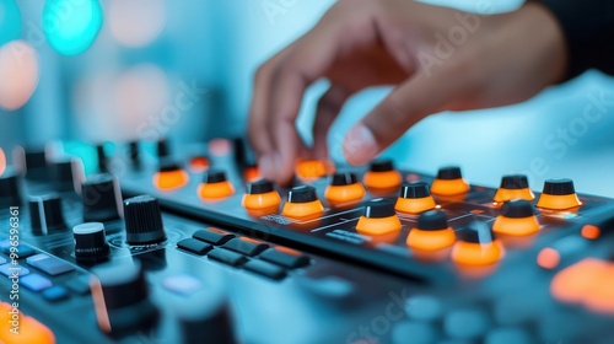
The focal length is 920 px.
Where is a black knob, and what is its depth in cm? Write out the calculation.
Position in the image: (122, 297)
Endpoints: (111, 263), (133, 331)
Size in the image = √((133 − 111)² + (331 − 263)²) = 71 px
Actual size ≈ 2.6 cm
Depth = focal length × actual size ÷ size in the image = 920 × 2.6 ÷ 71 = 33.7 cm
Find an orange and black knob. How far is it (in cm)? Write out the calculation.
Position in the image: (477, 246)
Endpoints: (454, 246), (501, 246)
Size in the image = 501 − 454 = 47 px
Actual size ≈ 1.8 cm
Depth = focal length × actual size ÷ size in the image = 920 × 1.8 ÷ 47 = 35.2 cm
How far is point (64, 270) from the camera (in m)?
0.393
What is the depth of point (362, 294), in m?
0.344
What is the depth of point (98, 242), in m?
0.418
